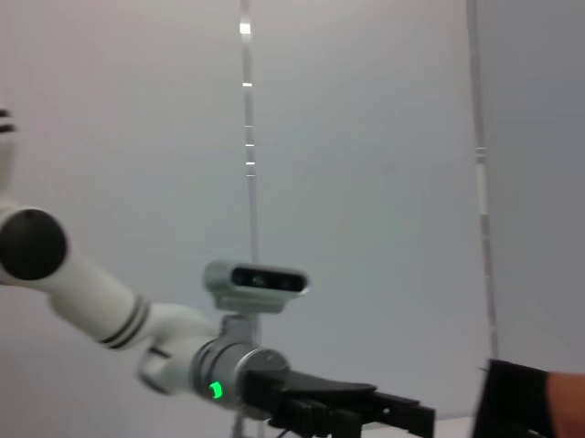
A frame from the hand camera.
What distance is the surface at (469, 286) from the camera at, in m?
0.954 m

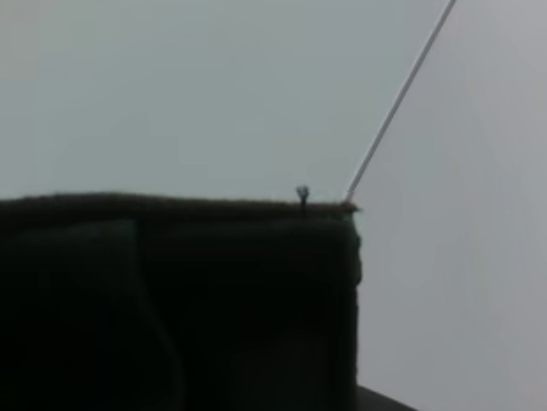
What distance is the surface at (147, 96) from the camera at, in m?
0.740 m

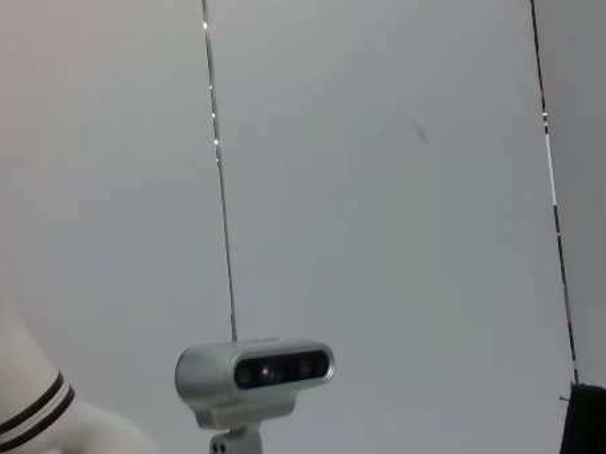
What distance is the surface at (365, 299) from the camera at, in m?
0.899 m

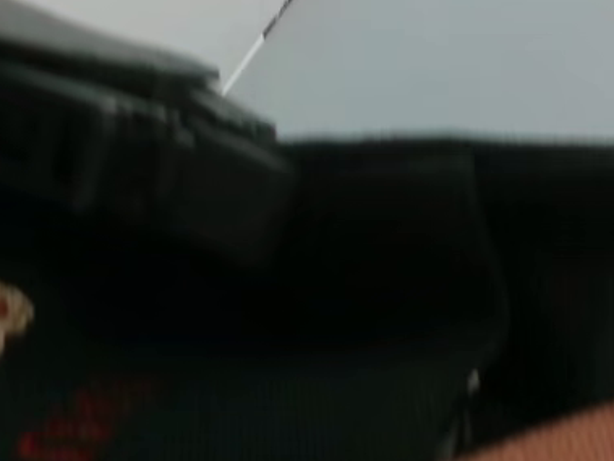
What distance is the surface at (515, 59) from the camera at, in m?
0.707 m

